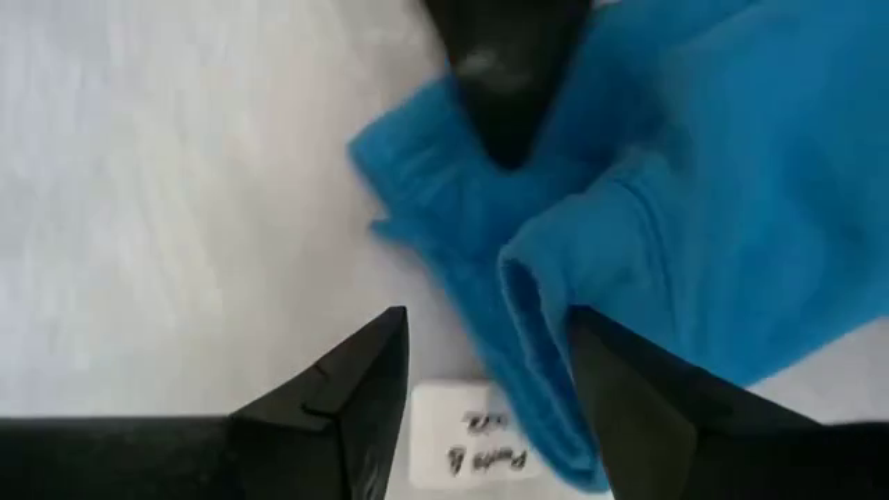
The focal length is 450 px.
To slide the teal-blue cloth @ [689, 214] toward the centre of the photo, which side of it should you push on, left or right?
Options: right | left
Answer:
right
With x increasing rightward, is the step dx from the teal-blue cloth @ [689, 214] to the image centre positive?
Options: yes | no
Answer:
no
